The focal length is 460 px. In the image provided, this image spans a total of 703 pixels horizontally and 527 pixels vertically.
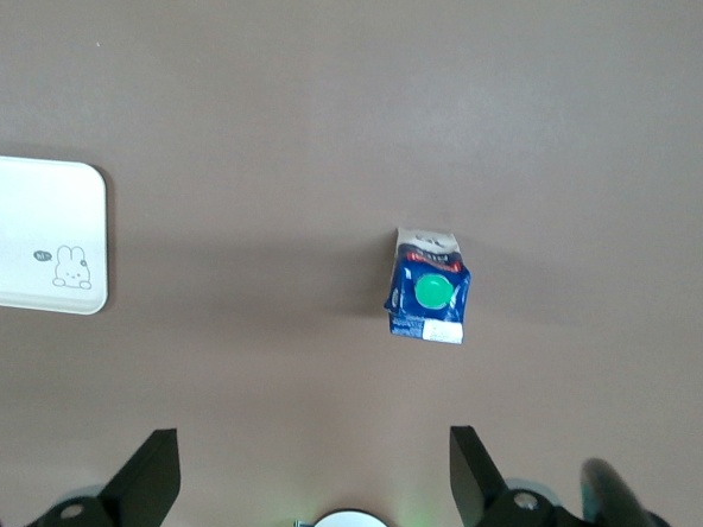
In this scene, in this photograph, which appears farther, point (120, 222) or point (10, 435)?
point (10, 435)

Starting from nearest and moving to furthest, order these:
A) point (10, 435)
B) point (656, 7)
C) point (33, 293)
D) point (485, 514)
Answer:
point (485, 514) → point (656, 7) → point (33, 293) → point (10, 435)

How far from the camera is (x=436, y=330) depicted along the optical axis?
18.36 inches

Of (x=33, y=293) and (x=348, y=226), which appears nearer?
(x=348, y=226)

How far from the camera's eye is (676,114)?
579 millimetres

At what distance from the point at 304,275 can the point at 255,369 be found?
163 millimetres

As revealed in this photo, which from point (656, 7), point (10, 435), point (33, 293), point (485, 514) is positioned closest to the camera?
point (485, 514)

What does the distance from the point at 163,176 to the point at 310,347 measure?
1.042ft

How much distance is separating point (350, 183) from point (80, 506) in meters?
0.545

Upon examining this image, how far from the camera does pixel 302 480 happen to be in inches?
27.95

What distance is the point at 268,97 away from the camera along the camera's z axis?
60.6cm

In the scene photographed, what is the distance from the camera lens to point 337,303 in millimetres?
652

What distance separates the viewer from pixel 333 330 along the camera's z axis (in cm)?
66.0

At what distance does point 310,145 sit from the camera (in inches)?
24.18

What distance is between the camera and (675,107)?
577 mm

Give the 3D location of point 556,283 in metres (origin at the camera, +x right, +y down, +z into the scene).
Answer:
(0.279, 0.027, 0.628)

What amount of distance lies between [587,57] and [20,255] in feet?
2.693

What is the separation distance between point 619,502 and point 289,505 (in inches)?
28.29

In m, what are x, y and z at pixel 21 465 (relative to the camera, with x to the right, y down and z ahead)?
(-0.543, 0.333, 0.739)

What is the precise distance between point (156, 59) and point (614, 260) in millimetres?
668

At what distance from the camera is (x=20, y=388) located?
71.1 cm

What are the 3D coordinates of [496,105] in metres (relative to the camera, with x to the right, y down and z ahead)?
(0.186, -0.203, 0.590)
